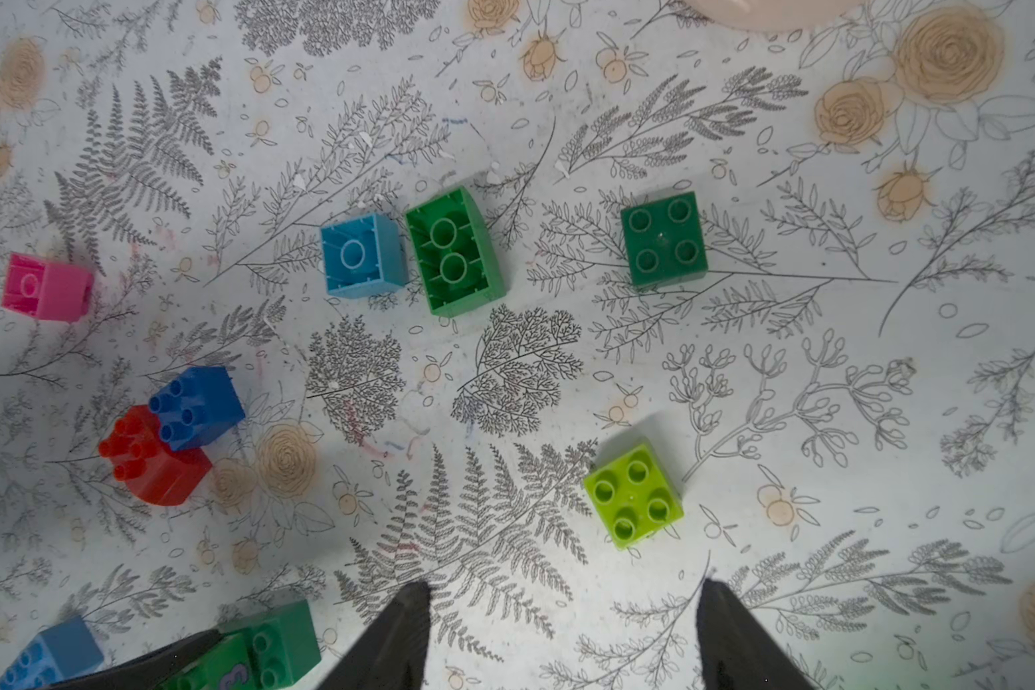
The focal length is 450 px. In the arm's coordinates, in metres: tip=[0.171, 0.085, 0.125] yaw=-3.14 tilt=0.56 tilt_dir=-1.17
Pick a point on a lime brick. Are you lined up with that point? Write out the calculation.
Lime brick: pixel (633, 496)
Where the gripper would land: (618, 493)
Offset right in the image ~ 0.006 m
Offset up in the image ~ -0.001 m
Image right, in the arm's axes = (cos(yaw), sin(yaw)) = (cos(-3.14), sin(-3.14)) = (-1.000, -0.002)
Image up, in the arm's axes = (-sin(yaw), cos(yaw)) = (0.002, -1.000)
Move = offset right * image right + offset up * image up = 0.006 * (-1.000, -0.002) + (-0.001) * (0.002, -1.000) = (-0.006, 0.001) m
New position = tip + move = (0.171, 0.085) + (-0.006, 0.001) = (0.165, 0.086) m
Distance to move = sqrt((-0.006)**2 + 0.001**2) = 0.006 m
Lined up (within 0.02 m)? 0.006 < 0.02, so yes
